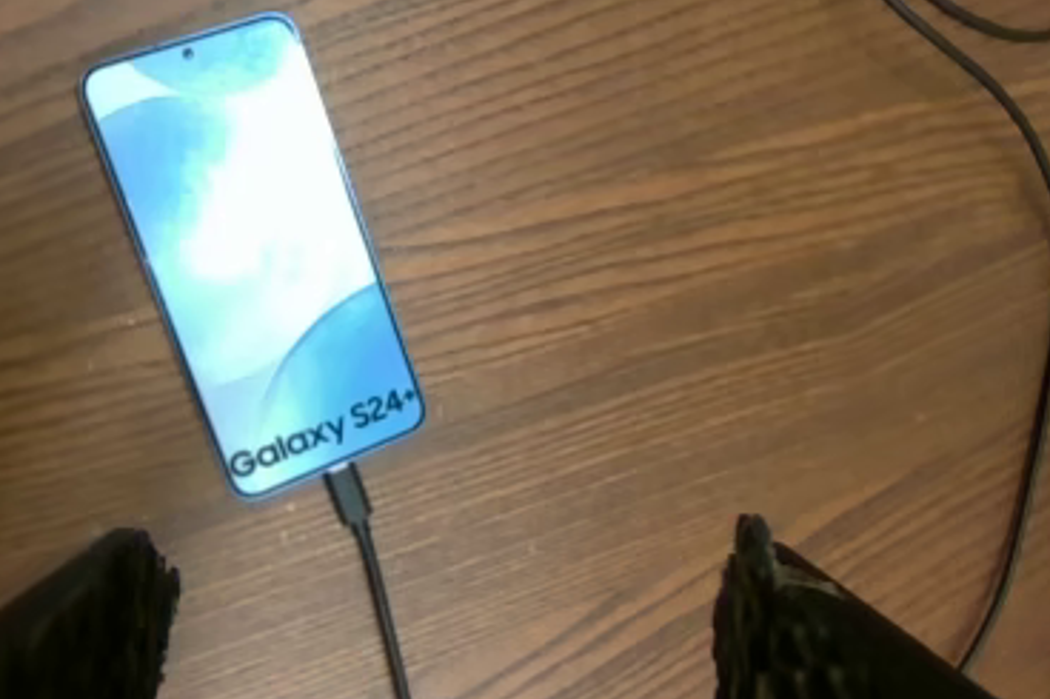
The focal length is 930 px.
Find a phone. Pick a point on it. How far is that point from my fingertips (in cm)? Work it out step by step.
Where the fingertips would meet: pixel (446, 581), depth ≈ 9.5 cm
Phone: pixel (204, 106), depth ≈ 31.3 cm
Forward = object depth - fingertip depth = 31.3 - 9.5 = 21.8 cm
Right of the fingertips ≈ -8.4 cm
Down from the fingertips ≈ -8.3 cm
Total distance = sqrt(forward^2 + right^2 + down^2) = sqrt(21.8^2 + (-8.4)^2 + (-8.3)^2) = 24.8 cm
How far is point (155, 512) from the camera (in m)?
0.322
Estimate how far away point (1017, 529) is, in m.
0.443
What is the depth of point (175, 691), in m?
0.326
